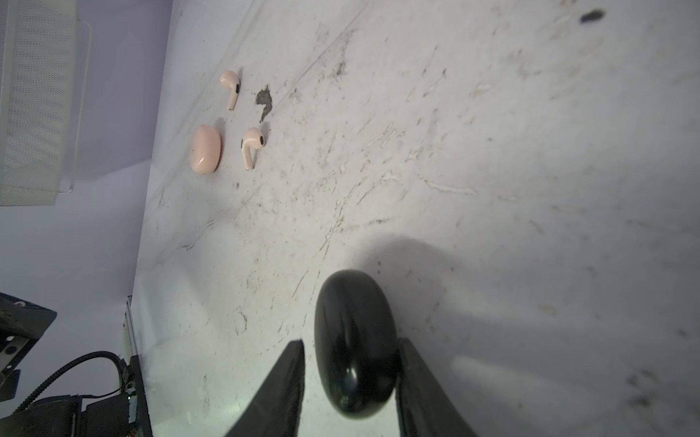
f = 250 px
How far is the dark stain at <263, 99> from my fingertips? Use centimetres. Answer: Around 18.9 cm to the dark stain at <263, 99>.
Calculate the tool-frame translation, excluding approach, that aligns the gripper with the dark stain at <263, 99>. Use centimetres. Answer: Move 7.0 cm to the left and 7.6 cm up.
